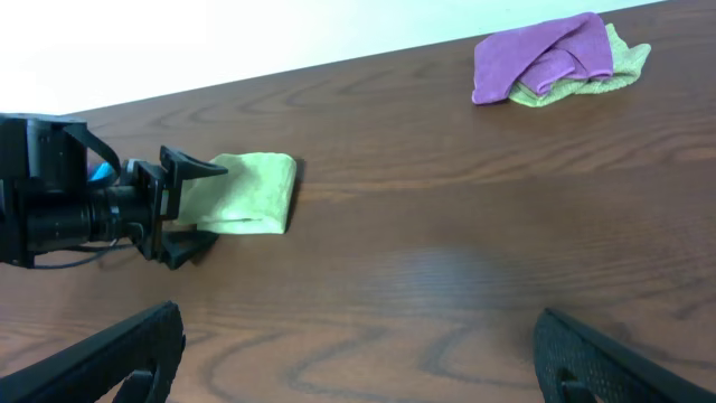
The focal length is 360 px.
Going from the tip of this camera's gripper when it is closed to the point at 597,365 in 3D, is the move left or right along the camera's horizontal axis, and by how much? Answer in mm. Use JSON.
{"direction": "right", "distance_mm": 48}

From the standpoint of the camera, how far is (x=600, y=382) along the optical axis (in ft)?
0.228

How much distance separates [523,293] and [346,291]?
183 millimetres

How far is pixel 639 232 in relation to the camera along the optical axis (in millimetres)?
369

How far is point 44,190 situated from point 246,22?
1.619 ft

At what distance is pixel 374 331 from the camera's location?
1.217ft

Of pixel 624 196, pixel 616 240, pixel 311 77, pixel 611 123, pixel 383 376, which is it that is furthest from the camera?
pixel 311 77

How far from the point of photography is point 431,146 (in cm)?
51.3

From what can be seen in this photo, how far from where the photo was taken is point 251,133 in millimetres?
635

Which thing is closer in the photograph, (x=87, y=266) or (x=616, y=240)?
(x=616, y=240)

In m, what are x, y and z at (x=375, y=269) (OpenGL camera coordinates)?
(0.023, -0.079, -0.415)

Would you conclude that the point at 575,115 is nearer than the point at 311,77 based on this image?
Yes

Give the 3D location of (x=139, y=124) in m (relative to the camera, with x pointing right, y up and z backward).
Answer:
(-0.448, 0.156, -0.749)

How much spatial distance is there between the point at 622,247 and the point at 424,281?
0.201 metres

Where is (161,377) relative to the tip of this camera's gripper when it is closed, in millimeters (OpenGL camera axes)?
(-46, -8, 9)

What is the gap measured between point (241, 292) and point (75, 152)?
0.224 metres

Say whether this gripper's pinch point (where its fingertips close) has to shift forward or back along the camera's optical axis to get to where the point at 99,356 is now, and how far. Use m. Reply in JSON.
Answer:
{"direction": "back", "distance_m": 0.029}

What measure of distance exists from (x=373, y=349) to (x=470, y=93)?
0.407 metres

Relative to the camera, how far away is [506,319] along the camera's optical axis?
1.141 feet

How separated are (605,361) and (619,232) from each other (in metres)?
0.381

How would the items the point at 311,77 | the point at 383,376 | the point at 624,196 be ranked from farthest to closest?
the point at 311,77 > the point at 624,196 > the point at 383,376

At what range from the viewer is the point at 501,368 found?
1.062 ft

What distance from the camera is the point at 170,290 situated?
0.465 meters

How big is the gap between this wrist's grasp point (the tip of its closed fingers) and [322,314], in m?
0.317

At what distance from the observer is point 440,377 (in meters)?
0.330

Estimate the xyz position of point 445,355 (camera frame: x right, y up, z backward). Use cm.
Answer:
(8.6, -14.6, -34.1)
